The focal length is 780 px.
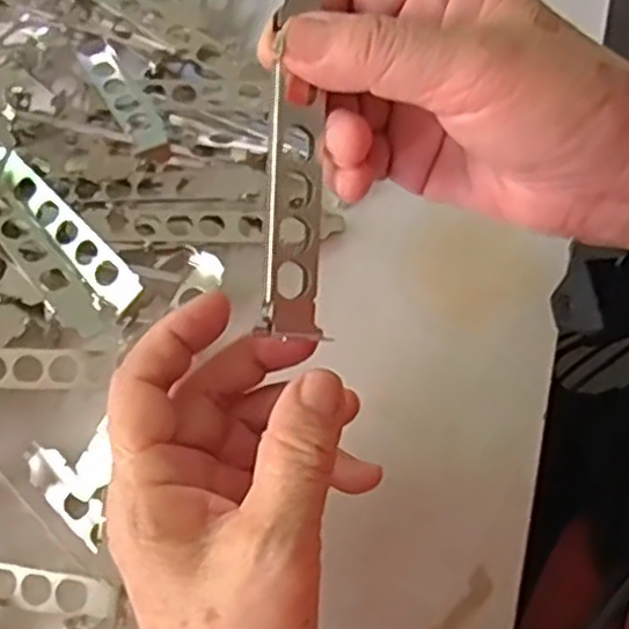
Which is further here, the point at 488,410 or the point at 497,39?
the point at 488,410

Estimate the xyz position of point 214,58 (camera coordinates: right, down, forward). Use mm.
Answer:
(-55, -139, 434)

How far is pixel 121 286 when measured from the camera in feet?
1.14

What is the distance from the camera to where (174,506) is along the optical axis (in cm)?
24.6

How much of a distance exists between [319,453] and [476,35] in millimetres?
140

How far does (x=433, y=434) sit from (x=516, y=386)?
4.5cm

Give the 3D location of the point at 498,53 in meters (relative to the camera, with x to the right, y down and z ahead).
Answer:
(0.057, -0.080, 0.250)

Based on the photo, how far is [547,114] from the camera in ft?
0.83

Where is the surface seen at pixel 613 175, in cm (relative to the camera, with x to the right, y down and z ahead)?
(9.9, -4.6, 26.6)

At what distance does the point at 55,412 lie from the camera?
34.5cm

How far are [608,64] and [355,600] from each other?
0.734 ft

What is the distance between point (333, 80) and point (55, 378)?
0.18 meters

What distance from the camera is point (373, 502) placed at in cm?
34.7

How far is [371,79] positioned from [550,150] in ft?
0.20

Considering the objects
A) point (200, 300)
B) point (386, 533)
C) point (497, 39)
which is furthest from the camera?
point (386, 533)

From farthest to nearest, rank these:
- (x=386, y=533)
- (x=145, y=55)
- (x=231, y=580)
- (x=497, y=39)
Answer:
(x=145, y=55) → (x=386, y=533) → (x=497, y=39) → (x=231, y=580)

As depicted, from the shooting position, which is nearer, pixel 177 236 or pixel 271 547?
pixel 271 547

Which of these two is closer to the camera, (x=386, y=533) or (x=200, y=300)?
(x=200, y=300)

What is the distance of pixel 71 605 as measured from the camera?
306 mm

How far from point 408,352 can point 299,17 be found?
0.553ft

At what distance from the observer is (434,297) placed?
15.43 inches

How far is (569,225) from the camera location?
294 mm

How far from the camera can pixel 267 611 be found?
0.23 m
